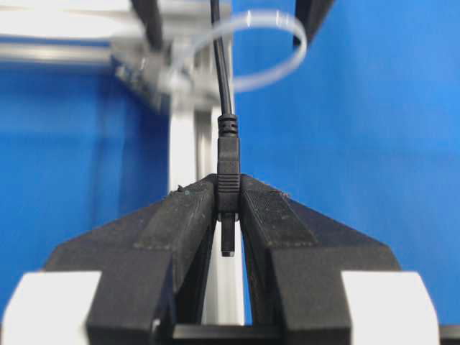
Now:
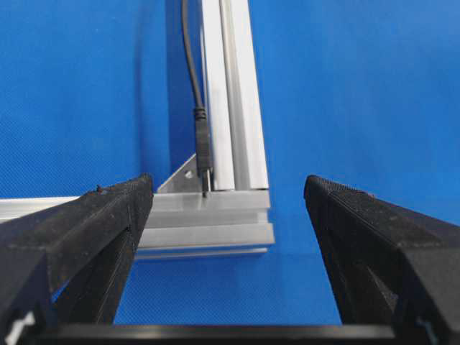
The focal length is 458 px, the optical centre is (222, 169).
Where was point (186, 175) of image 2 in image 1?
out of view
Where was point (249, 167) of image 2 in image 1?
out of view
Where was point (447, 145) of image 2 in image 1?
out of view
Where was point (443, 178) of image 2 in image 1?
out of view
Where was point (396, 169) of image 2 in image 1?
out of view
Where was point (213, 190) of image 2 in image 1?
out of view
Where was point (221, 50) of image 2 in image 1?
out of view
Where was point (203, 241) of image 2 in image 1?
out of view
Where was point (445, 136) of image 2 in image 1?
out of view
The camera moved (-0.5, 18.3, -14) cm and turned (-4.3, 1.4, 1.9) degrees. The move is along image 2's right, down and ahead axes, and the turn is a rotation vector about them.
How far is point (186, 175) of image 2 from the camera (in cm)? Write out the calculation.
Match in image 1: out of view, so can't triangulate
Depth by eye ≈ 26.0 cm
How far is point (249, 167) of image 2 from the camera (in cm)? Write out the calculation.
Match in image 1: out of view, so can't triangulate
Depth by eye ≈ 26.0 cm
